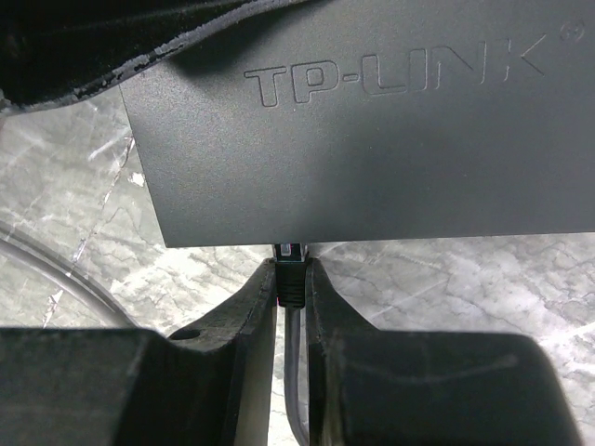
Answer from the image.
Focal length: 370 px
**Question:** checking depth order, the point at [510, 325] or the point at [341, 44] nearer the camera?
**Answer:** The point at [341, 44].

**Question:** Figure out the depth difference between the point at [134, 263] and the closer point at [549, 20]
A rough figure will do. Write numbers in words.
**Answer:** Seventy-eight millimetres.

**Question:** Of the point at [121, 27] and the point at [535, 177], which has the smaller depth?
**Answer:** The point at [121, 27].

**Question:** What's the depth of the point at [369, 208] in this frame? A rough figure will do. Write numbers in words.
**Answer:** One hundred thirteen millimetres.

